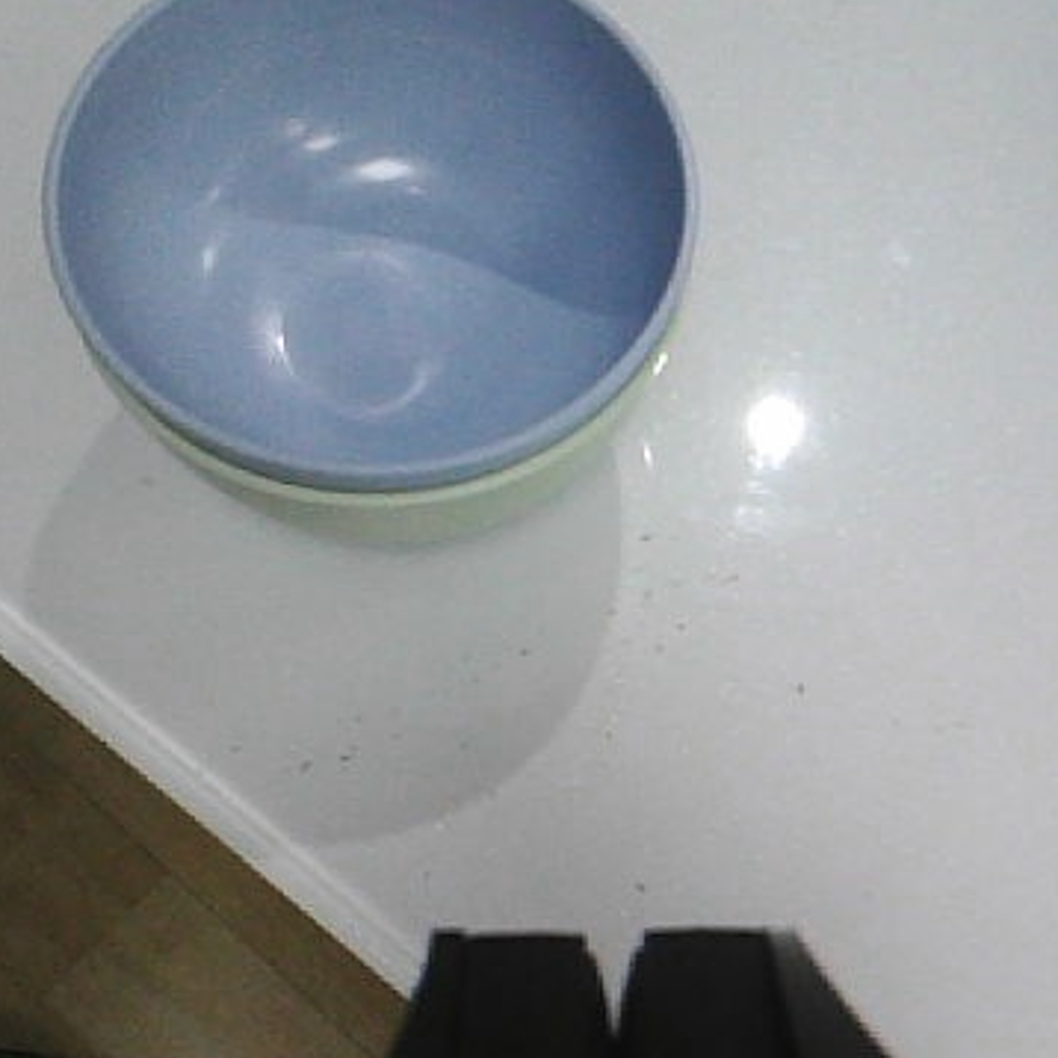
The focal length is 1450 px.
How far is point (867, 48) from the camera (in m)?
0.423
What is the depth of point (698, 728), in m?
0.337
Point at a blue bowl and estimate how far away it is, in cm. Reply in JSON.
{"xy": [370, 217], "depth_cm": 36.1}
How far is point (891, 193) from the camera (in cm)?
40.3
